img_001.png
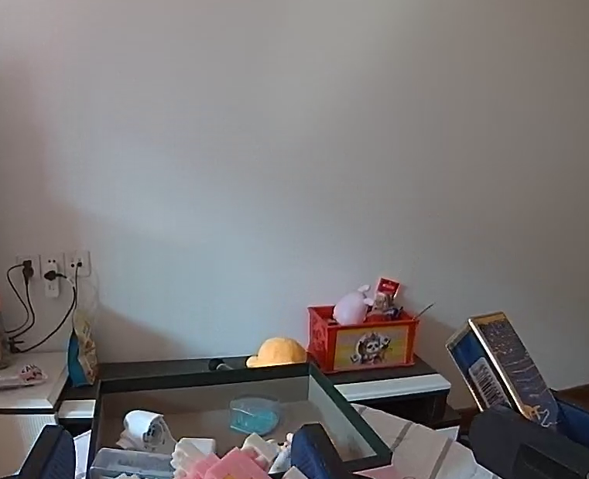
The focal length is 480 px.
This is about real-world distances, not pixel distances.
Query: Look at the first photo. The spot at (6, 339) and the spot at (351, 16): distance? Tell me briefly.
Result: Close to 165cm.
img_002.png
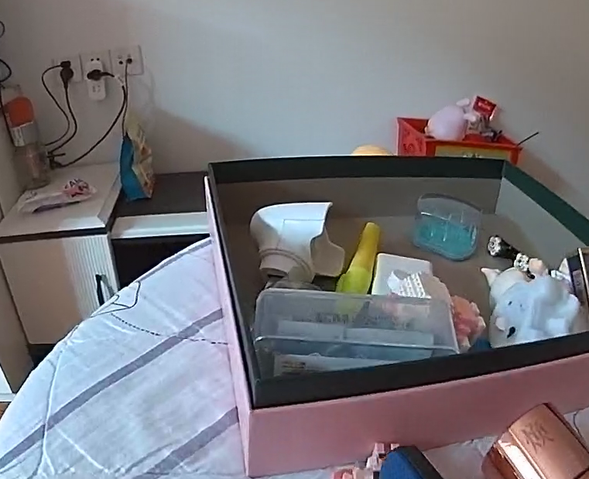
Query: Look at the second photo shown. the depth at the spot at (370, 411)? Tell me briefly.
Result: Looks like 18cm.
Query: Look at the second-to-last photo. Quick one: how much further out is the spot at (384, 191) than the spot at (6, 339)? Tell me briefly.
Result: Around 37cm deeper.
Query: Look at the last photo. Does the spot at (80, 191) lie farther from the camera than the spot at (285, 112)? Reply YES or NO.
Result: NO.
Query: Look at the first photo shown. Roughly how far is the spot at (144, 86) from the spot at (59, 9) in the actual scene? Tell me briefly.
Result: Just about 42cm.
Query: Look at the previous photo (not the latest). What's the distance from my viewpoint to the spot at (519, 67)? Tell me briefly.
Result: Looks like 181cm.
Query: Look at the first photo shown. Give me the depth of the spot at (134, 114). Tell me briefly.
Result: Looks like 145cm.
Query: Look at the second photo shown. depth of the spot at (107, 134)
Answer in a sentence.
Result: I'd say 127cm.
